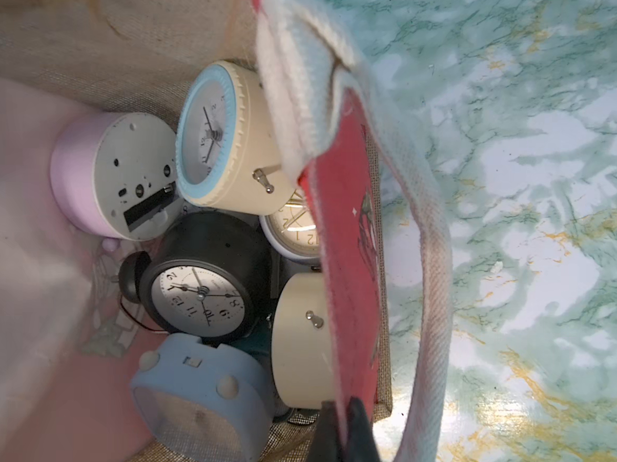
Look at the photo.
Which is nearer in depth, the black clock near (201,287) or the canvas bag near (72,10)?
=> canvas bag
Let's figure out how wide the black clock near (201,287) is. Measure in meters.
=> 0.084
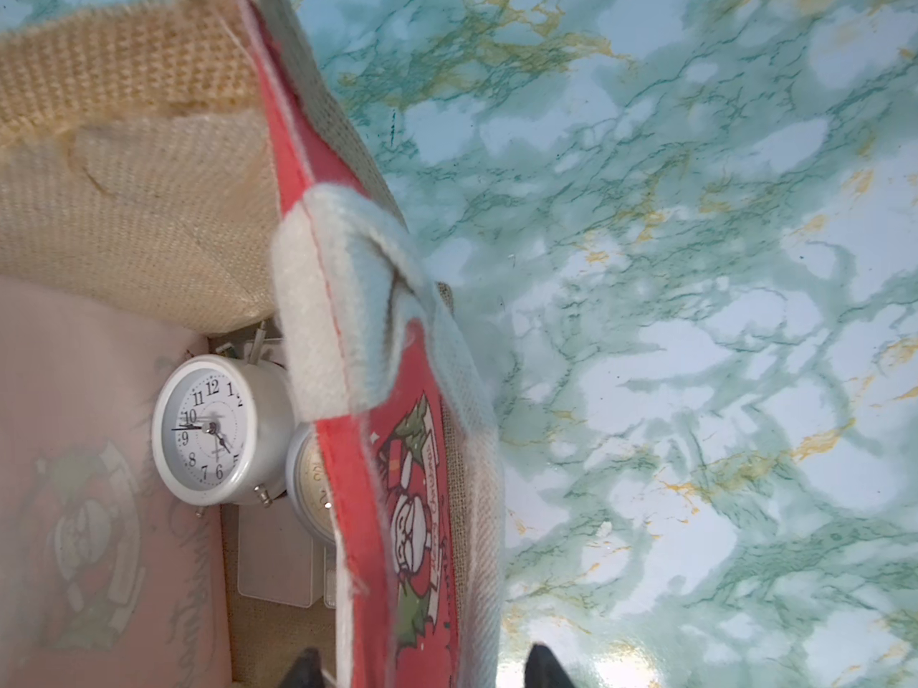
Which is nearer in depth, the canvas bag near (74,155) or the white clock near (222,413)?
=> canvas bag
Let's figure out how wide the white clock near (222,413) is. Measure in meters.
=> 0.078
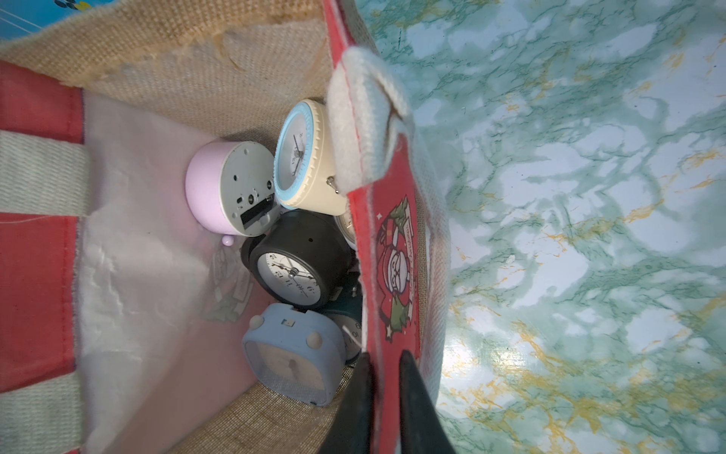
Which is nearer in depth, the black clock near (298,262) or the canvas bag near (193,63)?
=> canvas bag
